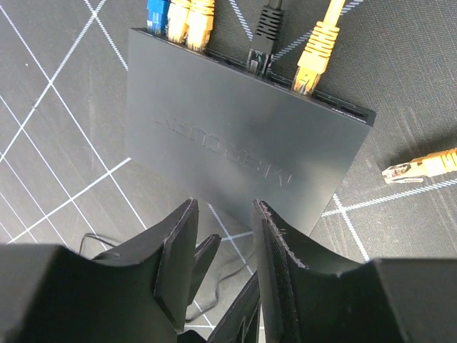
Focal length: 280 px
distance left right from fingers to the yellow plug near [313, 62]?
right by 0.045 m
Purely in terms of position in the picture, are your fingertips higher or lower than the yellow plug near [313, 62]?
lower
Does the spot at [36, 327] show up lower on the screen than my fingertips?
yes
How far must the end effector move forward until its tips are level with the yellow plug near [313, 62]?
about 0.051 m
